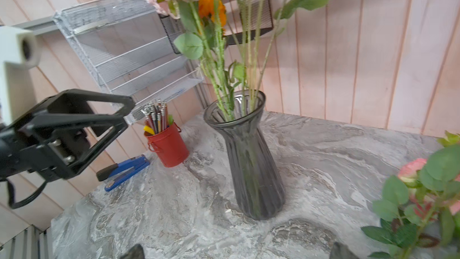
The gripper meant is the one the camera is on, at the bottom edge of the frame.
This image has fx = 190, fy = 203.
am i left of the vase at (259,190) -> Yes
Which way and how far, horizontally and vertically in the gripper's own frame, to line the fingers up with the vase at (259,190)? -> Move 1.4 inches to the right and 5.0 inches down.
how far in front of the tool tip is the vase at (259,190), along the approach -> I'd say 8.1 inches.
